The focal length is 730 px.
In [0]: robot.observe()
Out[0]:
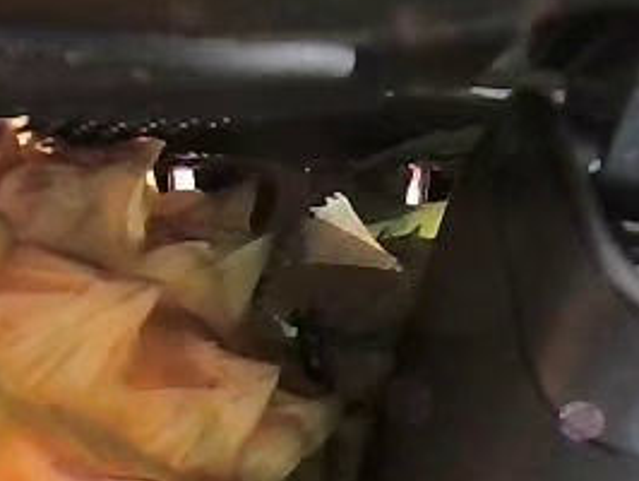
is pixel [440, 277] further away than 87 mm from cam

no

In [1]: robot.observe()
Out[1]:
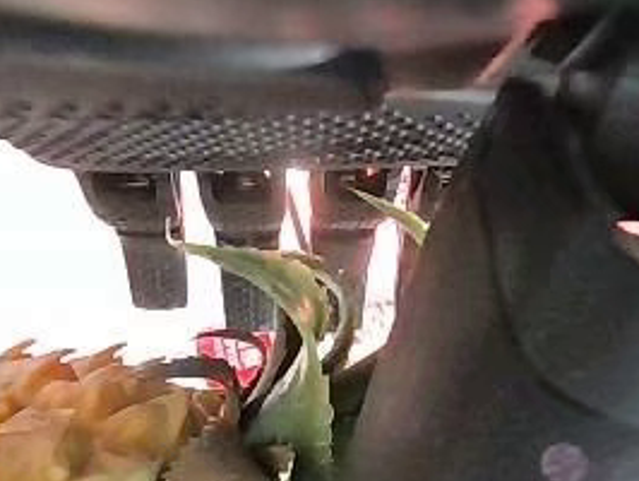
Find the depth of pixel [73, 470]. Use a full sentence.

Relative to the camera, pixel [73, 470] sits at a depth of 86 mm.

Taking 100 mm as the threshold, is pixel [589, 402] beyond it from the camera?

no

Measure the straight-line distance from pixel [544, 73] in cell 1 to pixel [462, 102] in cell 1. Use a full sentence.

Going straight from pixel [544, 73] in cell 1 to pixel [462, 102] in cell 1 covers 9 mm.

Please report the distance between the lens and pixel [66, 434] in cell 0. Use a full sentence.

The image puts pixel [66, 434] in cell 0 at a depth of 67 mm.

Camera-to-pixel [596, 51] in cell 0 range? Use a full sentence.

Looking through the camera, pixel [596, 51] in cell 0 is about 59 mm away.

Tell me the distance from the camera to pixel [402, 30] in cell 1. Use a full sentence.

As far as I can tell, pixel [402, 30] in cell 1 is 56 mm from the camera.

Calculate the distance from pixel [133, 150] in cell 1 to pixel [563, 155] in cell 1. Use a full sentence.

Going straight from pixel [133, 150] in cell 1 to pixel [563, 155] in cell 1 covers 50 mm.

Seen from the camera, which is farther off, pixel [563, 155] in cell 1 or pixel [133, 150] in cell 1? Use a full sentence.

From the camera's viewpoint, the farther of pixel [563, 155] in cell 1 and pixel [133, 150] in cell 1 is pixel [133, 150] in cell 1.

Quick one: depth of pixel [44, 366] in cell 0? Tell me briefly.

The depth of pixel [44, 366] in cell 0 is 66 mm.

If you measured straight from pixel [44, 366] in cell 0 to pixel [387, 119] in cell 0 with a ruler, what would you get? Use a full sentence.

From pixel [44, 366] in cell 0 to pixel [387, 119] in cell 0 it is 41 mm.

